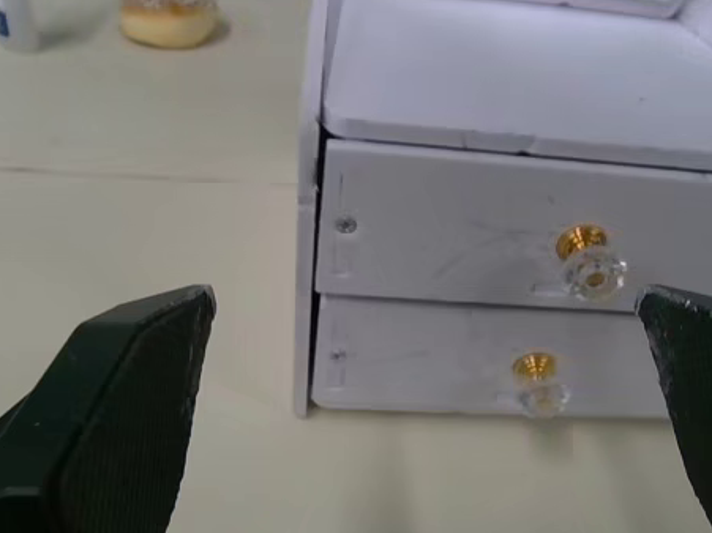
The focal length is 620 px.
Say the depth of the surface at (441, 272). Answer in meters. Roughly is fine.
Somewhere near 0.19 meters.
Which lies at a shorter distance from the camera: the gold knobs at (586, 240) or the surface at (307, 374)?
The gold knobs at (586, 240), by the look of it.
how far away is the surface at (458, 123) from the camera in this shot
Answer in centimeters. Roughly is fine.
Maybe 17 centimeters.
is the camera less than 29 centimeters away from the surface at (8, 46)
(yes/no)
no
